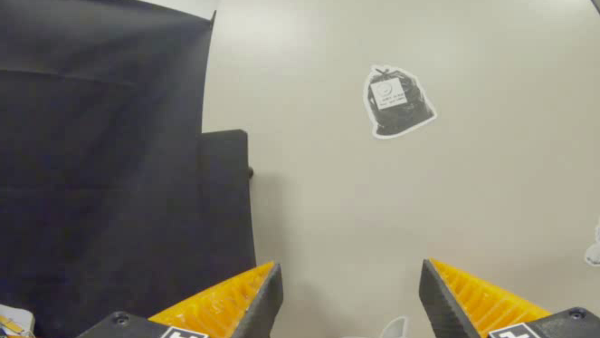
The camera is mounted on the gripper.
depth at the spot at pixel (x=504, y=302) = 8.1 cm
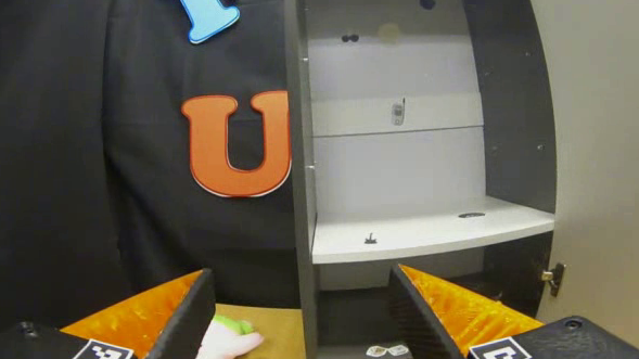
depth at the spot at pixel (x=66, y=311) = 67.3 cm
